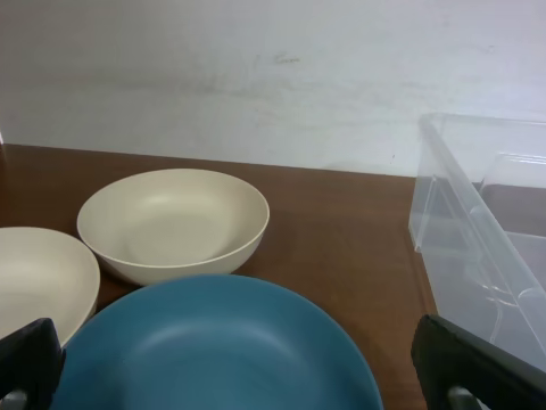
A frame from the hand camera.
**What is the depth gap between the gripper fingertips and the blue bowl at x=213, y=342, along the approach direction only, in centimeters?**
14.4 centimeters.

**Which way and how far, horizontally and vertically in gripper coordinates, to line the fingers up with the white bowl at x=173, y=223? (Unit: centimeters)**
Left 8.4 centimeters, then down 14.8 centimeters.

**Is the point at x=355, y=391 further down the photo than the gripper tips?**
Yes.

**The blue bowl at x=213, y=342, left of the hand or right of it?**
Left.

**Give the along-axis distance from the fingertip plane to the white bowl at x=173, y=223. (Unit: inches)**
12.9 inches.

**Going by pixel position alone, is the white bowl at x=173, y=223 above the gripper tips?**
Yes.

